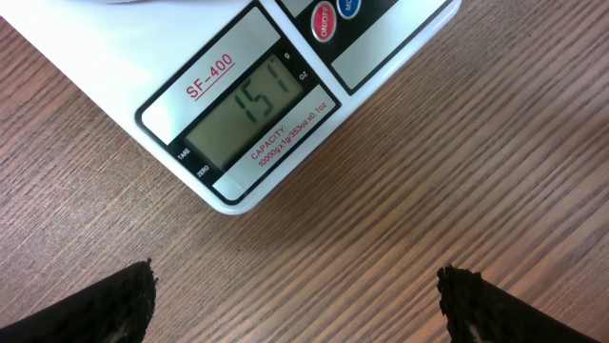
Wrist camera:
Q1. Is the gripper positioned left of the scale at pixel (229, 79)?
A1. No

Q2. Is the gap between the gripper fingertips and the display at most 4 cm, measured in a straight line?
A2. No

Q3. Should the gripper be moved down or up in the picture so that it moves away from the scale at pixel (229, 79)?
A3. down

